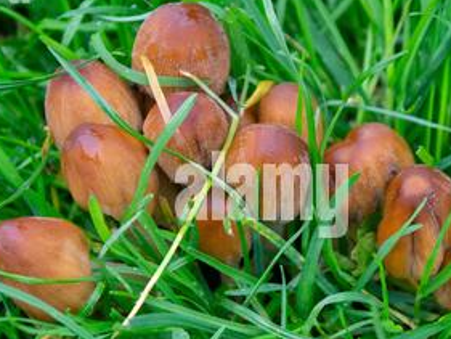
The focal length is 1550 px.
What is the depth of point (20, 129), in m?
0.439
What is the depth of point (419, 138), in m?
0.437
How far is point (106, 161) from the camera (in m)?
0.381
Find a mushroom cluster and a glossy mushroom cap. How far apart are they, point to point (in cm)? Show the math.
Mushroom cluster: at (201, 143), depth: about 38.7 cm
Glossy mushroom cap: at (427, 219), depth: about 38.3 cm
Offset in the image plane: about 5.9 cm
Depth offset = 38.7 - 38.3 = 0.4 cm
Distance = sqrt(offset in the image plane^2 + depth offset^2) = sqrt(5.9^2 + 0.4^2) = 5.9 cm
